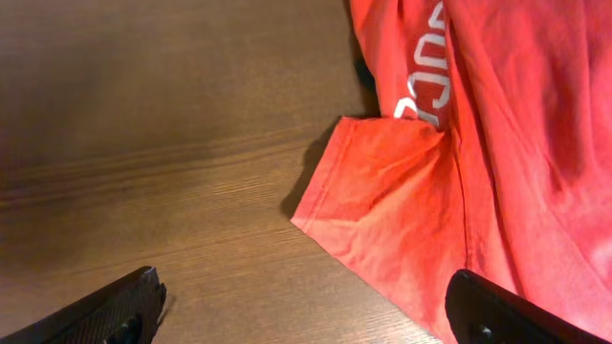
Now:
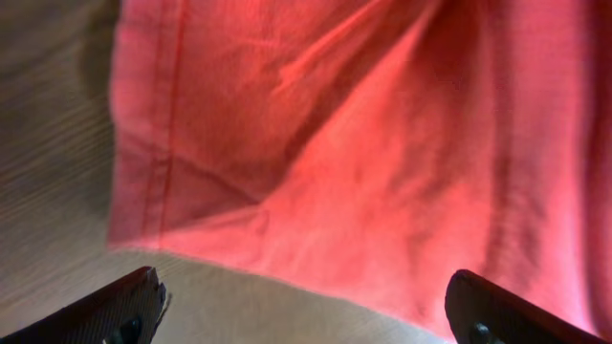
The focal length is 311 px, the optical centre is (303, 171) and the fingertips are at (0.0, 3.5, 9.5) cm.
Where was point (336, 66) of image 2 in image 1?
[400, 174]
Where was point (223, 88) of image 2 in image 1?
[355, 171]
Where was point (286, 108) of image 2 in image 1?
[377, 184]
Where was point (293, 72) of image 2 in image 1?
[382, 172]
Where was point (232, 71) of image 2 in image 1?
[360, 167]
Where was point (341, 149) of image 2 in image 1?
[396, 208]
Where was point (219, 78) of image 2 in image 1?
[354, 167]
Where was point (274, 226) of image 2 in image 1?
[359, 237]
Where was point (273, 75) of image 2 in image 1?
[374, 171]
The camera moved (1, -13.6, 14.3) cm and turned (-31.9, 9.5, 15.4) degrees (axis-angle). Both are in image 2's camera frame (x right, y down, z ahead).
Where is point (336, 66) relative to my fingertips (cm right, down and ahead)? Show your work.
Match in image 1: (400, 174)
Lens distortion: small
With the camera's turn undone = (400, 174) rotated by (31.9, -9.5, -15.4) degrees = (329, -38)
Disparity in y = -38 - 66 = -104 px
Pixels from centre = -38 - 171 = -209 px
Depth = (focal length * move down - pixels from centre * move ahead) / disparity = (311 * (-13.6) - (-209) * 14.3) / (-104) = (-4229.6 - (-2988.7)) / (-104) = -1240.9 / (-104) = 11.9 cm
Right of the camera = (x - centre x) * depth / focal length = (336 - 303) * 11.9 / 311 = 1.3 cm
Down from the camera = (y - centre y) * depth / focal length = (66 - 171) * 11.9 / 311 = -4.0 cm
From the fingertips = (right, down, depth) - fingertips = (1.3, -4.0, 11.9) - (0.0, 3.5, 9.5) = (1.3, -7.5, 2.4) cm
Would the fingertips close on that exact spot? no
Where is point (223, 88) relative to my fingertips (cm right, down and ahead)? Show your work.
Match in image 1: (355, 171)
Lens distortion: small
With the camera's turn undone = (355, 171) rotated by (31.9, -9.5, -15.4) degrees = (278, -29)
Disparity in y = -29 - 88 = -117 px
Pixels from centre = -29 - 171 = -200 px
Depth = (focal length * move down - pixels from centre * move ahead) / disparity = (311 * (-13.6) - (-200) * 14.3) / (-117) = (-4229.6 - (-2860)) / (-117) = -1369.6 / (-117) = 11.7 cm
Right of the camera = (x - centre x) * depth / focal length = (223 - 303) * 11.7 / 311 = -3.0 cm
Down from the camera = (y - centre y) * depth / focal length = (88 - 171) * 11.7 / 311 = -3.1 cm
From the fingertips = (right, down, depth) - fingertips = (-3.0, -3.1, 11.7) - (0.0, 3.5, 9.5) = (-3.0, -6.6, 2.2) cm
Would the fingertips close on that exact spot? no
